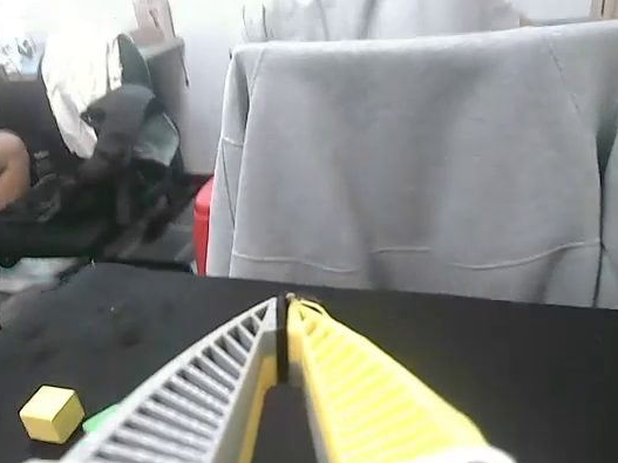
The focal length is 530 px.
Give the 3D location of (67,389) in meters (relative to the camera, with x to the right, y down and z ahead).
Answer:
(-0.215, 0.140, 0.480)

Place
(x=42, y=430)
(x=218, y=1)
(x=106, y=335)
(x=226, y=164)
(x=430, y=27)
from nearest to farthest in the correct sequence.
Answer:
(x=42, y=430)
(x=106, y=335)
(x=226, y=164)
(x=430, y=27)
(x=218, y=1)

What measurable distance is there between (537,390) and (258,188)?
1.182 ft

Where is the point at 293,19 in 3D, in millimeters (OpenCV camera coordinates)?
(-24, -339, 846)

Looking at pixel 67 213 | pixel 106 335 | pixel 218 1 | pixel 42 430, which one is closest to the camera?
pixel 42 430

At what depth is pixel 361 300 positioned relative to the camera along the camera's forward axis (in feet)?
1.81

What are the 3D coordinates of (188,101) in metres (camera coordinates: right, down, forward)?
(-0.523, -0.564, 2.300)

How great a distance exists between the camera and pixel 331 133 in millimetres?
606

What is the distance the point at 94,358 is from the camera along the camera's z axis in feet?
1.68

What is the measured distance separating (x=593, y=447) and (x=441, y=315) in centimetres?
17.1

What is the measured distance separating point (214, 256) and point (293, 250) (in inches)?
4.73

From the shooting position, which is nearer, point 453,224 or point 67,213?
point 453,224

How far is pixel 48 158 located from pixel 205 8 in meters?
0.83

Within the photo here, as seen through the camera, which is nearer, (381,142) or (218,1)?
(381,142)

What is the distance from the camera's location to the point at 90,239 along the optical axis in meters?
1.53

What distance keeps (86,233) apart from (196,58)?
3.267ft

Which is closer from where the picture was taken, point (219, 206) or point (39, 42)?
point (219, 206)

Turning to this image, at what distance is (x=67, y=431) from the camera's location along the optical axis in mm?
431

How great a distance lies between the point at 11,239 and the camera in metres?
1.55

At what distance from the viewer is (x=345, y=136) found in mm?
611

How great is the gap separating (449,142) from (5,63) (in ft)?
7.66

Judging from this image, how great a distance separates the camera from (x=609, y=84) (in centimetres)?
59.8

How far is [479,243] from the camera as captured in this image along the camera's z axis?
0.66 metres
